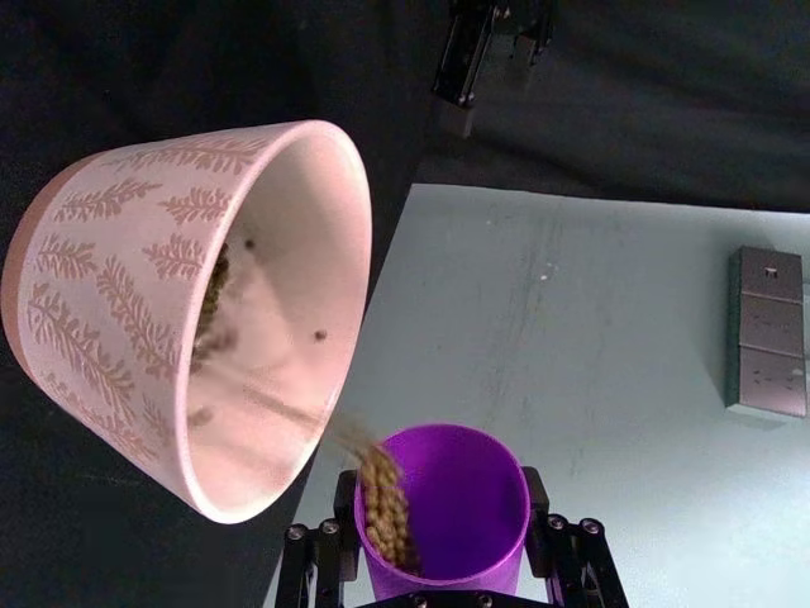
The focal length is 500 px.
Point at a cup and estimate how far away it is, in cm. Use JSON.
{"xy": [114, 252], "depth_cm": 12.6}
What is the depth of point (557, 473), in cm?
70.0
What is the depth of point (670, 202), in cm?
78.4
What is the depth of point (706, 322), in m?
0.769
